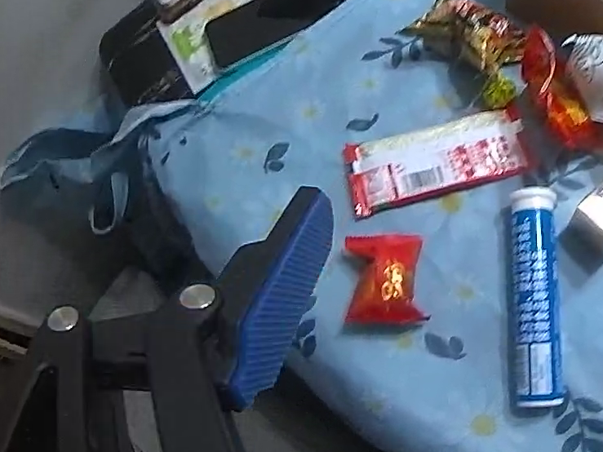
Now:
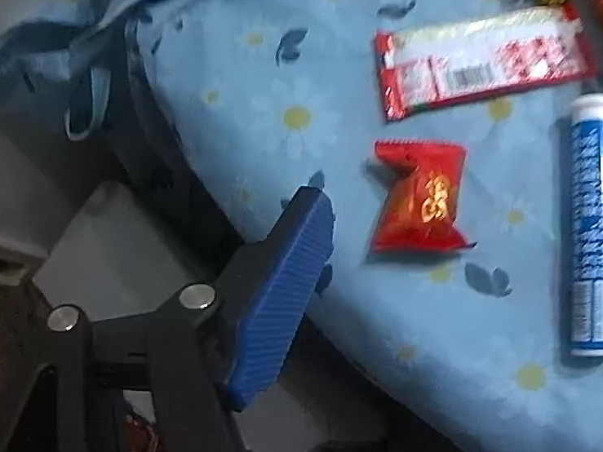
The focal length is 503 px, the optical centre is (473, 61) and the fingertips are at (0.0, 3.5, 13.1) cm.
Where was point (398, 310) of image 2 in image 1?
[370, 371]
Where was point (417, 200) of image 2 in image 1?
[377, 283]
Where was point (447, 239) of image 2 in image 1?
[404, 313]
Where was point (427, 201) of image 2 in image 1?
[385, 283]
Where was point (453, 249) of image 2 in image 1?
[411, 321]
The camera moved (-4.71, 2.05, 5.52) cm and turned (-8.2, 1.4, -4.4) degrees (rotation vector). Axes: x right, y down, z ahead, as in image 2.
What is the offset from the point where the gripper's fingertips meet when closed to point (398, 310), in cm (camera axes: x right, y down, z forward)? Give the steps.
Same point in image 1: (370, 371)
Lens distortion: too large to triangulate
Estimated depth ≈ 24.0 cm
Right of the camera ≈ -4.0 cm
Down from the camera ≈ 13.1 cm
From the fingertips = (right, down, depth) - fingertips = (-4.0, 13.1, 24.0) - (0.0, 3.5, 13.1) = (-4.0, 9.6, 10.9) cm
Is that point where the fingertips would close? no
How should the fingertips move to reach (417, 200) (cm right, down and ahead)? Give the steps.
Same point in image 1: (377, 283)
Lens distortion: too large to triangulate
Estimated depth ≈ 24.6 cm
Right of the camera ≈ -2.9 cm
Down from the camera ≈ 7.0 cm
From the fingertips = (right, down, depth) - fingertips = (-2.9, 7.0, 24.6) - (0.0, 3.5, 13.1) = (-2.9, 3.5, 11.5) cm
Is that point where the fingertips would close? no
